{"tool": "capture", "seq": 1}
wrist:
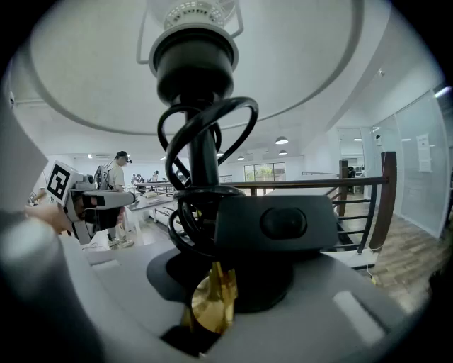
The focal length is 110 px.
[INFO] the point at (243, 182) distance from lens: 1.25 m
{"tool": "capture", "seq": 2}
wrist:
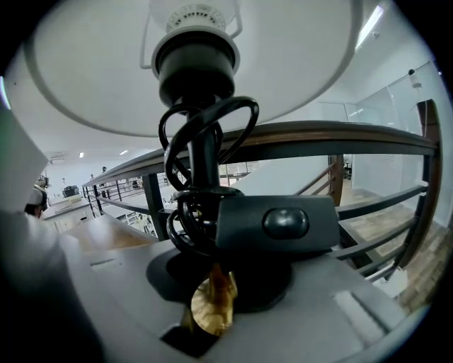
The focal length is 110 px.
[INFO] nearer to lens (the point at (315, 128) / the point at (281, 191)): The point at (315, 128)
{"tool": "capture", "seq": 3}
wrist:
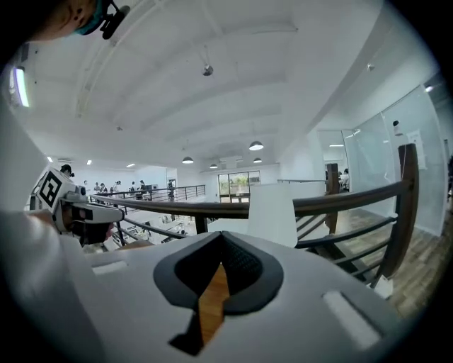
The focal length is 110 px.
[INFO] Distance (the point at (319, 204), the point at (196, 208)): 0.59 m
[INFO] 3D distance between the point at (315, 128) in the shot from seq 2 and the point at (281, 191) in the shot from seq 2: 1.58 m
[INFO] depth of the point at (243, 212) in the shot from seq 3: 0.47 m
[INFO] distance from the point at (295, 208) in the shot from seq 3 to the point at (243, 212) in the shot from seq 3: 0.23 m
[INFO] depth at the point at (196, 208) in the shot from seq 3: 0.55 m
